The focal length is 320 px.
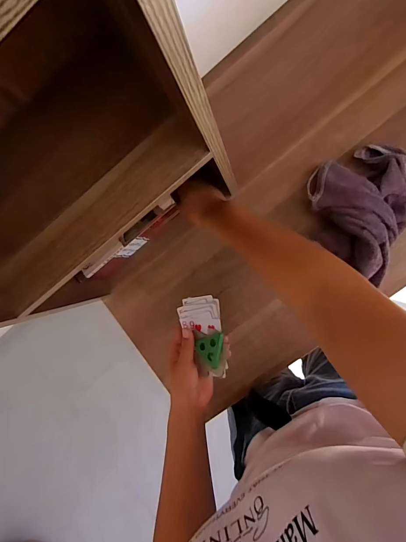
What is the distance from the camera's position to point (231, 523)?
0.271m

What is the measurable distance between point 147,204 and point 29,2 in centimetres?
23.9

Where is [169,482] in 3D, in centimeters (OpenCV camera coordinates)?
(-4.3, 27.7, 42.2)

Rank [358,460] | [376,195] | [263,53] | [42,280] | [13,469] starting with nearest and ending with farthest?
1. [358,460]
2. [42,280]
3. [376,195]
4. [263,53]
5. [13,469]

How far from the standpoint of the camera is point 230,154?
1.826ft

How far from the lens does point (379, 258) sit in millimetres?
464

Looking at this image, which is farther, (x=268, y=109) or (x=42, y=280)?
(x=268, y=109)

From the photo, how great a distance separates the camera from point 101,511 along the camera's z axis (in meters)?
1.653

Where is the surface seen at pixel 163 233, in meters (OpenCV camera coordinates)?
(-0.071, -0.067, 0.582)

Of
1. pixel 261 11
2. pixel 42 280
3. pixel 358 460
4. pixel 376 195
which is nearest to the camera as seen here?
pixel 358 460

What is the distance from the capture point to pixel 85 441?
1.712m

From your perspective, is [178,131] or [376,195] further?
[376,195]

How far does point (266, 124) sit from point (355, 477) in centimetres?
50.2

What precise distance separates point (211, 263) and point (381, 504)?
414 mm

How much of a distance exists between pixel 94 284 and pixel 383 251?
469 millimetres

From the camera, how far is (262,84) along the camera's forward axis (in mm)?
537

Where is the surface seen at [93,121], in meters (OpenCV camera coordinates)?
(-0.123, -0.169, 0.364)

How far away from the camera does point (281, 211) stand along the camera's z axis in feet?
1.788

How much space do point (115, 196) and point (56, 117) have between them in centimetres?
11.2

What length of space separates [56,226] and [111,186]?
7.9cm

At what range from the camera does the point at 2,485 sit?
1.591m

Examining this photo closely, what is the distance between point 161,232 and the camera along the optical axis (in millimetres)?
583

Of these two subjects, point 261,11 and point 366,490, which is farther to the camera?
point 261,11
